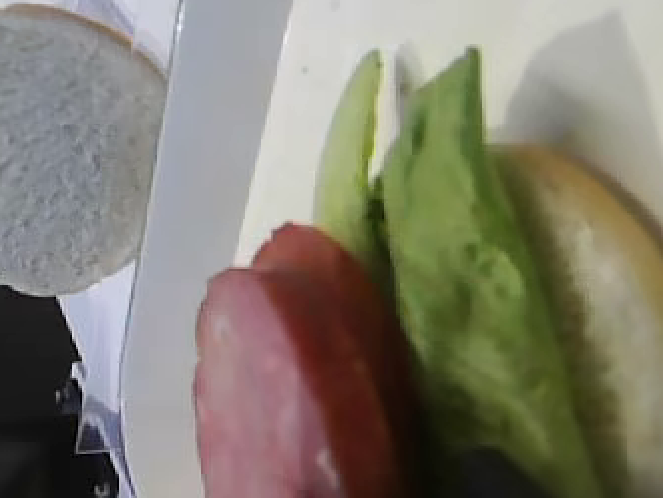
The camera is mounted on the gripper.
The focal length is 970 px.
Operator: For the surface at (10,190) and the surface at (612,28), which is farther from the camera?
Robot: the surface at (10,190)
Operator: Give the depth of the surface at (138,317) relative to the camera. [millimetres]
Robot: 269 millimetres
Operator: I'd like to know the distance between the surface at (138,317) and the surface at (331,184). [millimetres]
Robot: 111 millimetres
